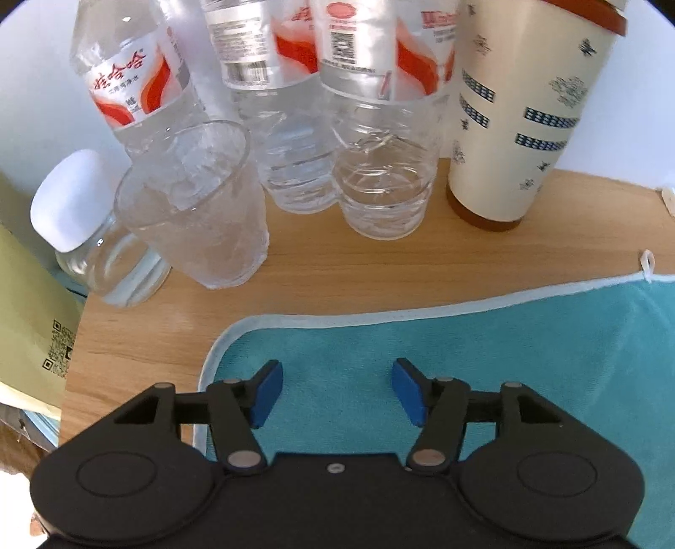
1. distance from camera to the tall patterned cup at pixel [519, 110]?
Approx. 13 cm.
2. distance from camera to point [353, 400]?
Approx. 16 cm.
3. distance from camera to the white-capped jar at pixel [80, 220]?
Approx. 13 cm.
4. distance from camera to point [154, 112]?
Approx. 14 cm.
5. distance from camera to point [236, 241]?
Approx. 18 cm.
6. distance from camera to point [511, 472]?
Approx. 5 cm.
